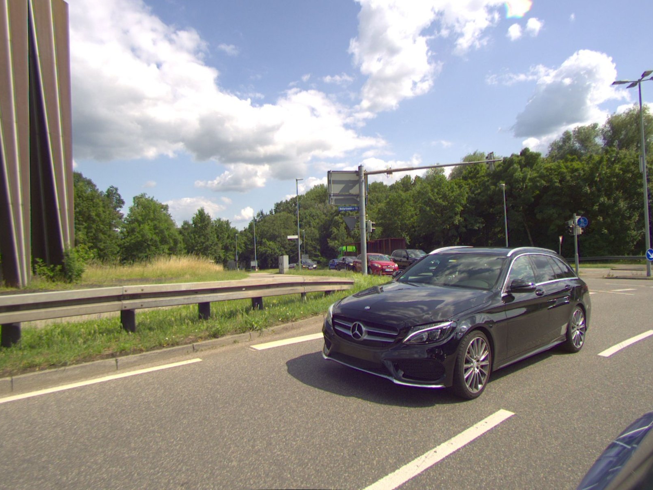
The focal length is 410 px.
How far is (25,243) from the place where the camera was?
46.8ft

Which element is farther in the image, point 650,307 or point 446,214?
point 446,214

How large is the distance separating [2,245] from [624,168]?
50364 millimetres

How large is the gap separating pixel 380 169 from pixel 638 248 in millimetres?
41114

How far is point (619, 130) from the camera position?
59.4 meters

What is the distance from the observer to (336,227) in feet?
249

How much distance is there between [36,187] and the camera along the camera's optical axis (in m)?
16.0

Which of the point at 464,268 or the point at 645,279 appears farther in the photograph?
the point at 645,279

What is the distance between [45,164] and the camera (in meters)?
15.7

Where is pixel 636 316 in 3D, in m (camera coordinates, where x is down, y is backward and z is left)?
(1.45, -9.09, -6.59)

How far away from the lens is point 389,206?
62.2 metres

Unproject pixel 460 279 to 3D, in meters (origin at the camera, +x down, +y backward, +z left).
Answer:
(0.50, -6.23, -2.00)

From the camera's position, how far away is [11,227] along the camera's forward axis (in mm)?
13844

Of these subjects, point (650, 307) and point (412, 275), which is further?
point (650, 307)

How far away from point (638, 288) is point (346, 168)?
12692mm

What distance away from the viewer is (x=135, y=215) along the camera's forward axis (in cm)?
6600

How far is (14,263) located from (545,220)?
5258 centimetres

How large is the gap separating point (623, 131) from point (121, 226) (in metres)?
77.5

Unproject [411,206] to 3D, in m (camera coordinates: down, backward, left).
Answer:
(-5.27, -58.72, -12.00)

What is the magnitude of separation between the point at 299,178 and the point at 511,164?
1055 inches

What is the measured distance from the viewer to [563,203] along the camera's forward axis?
46.2m

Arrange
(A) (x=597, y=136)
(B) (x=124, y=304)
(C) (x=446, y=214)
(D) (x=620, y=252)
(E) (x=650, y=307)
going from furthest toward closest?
(A) (x=597, y=136)
(C) (x=446, y=214)
(D) (x=620, y=252)
(E) (x=650, y=307)
(B) (x=124, y=304)

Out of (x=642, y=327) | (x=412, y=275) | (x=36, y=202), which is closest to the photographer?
(x=412, y=275)
